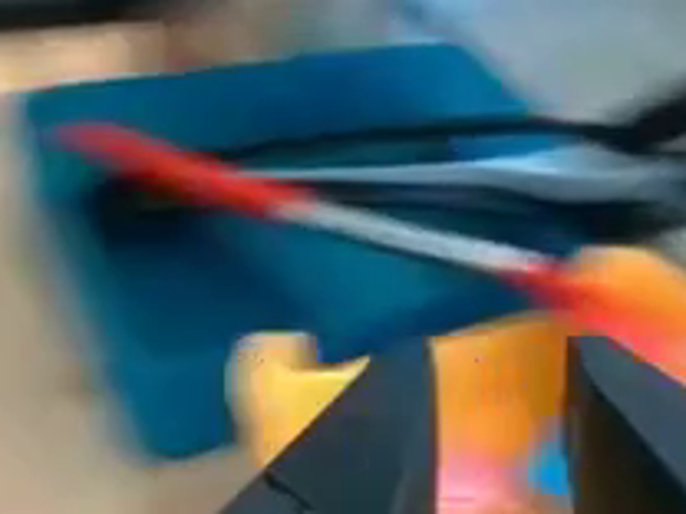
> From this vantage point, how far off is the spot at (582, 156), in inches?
around 19.4 inches
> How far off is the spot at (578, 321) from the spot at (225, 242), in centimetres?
around 18.6 centimetres
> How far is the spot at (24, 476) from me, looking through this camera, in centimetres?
around 42.2 centimetres
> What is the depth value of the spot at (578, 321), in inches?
around 17.9 inches
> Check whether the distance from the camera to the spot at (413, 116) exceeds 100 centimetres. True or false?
false
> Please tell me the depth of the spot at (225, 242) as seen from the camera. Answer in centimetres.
around 54.6 centimetres
